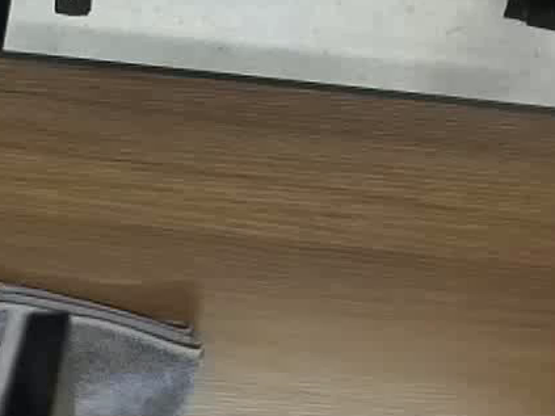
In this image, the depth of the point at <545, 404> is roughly seventy-two centimetres.
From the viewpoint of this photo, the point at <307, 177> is sixty-three centimetres away.
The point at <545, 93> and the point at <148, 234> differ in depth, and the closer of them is the point at <148, 234>.
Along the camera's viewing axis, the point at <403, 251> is sixty-five centimetres out.
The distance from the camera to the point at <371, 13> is one hundred thirty-three centimetres.
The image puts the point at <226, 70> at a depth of one hundred thirty-four centimetres.
